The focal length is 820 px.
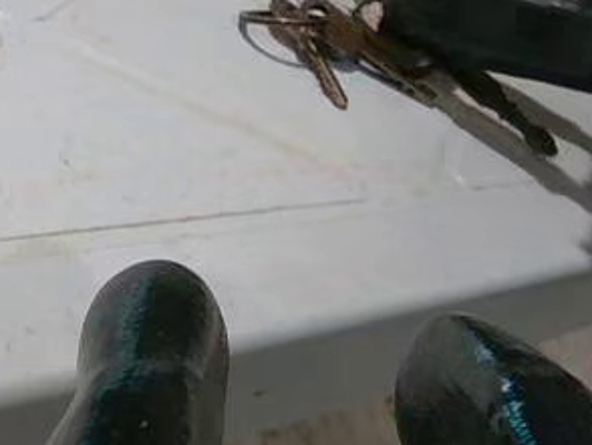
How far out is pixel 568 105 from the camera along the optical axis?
0.302 meters

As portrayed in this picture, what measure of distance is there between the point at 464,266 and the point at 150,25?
10.6cm

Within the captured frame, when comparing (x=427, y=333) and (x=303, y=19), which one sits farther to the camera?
(x=303, y=19)

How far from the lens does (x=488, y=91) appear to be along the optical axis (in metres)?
0.273

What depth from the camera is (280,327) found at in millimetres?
161

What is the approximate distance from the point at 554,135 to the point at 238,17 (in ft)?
0.364

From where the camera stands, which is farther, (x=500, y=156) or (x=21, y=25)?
(x=500, y=156)

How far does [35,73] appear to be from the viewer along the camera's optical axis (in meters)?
0.189

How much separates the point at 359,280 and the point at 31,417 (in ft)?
0.256

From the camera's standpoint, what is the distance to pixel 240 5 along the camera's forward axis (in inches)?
10.07

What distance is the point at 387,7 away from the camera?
263 millimetres

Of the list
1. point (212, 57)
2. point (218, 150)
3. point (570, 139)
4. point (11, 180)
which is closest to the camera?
point (11, 180)

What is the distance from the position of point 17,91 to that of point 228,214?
0.055 metres

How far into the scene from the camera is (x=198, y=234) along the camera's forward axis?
0.560ft

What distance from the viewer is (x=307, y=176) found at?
0.665ft

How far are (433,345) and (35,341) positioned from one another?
0.234 ft

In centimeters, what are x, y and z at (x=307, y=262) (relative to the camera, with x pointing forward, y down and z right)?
(17.8, 0.9, 0.2)

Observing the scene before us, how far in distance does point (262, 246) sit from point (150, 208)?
0.025m

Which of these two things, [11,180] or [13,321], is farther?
[11,180]

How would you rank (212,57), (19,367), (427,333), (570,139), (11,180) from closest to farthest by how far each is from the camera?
(427,333) → (19,367) → (11,180) → (212,57) → (570,139)

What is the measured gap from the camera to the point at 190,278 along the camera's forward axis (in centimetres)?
11.0

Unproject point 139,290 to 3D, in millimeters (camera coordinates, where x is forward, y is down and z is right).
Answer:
(106, 9, -20)

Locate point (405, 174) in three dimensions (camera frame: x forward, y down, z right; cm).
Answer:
(22.1, -1.2, 2.9)
